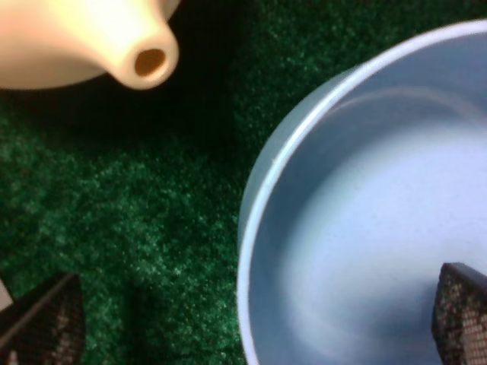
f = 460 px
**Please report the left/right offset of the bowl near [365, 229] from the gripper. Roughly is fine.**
4 centimeters right, approximately.

